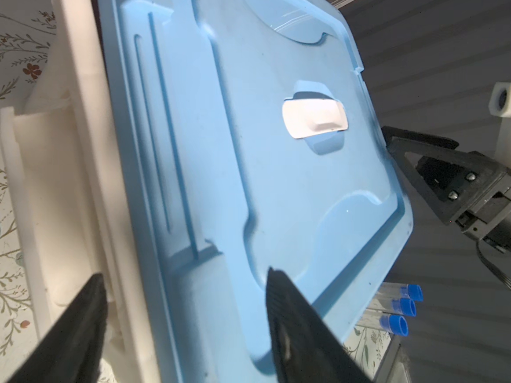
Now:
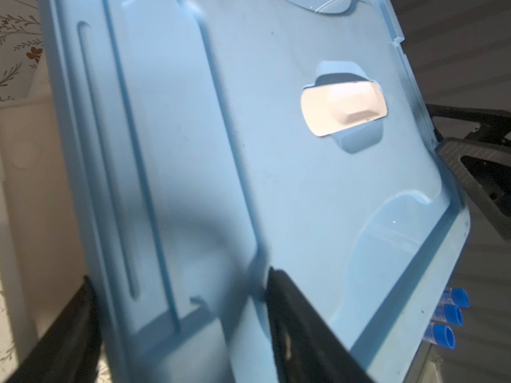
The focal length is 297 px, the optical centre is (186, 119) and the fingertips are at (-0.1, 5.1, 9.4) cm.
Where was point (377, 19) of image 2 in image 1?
[342, 51]
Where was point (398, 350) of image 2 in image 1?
[349, 308]
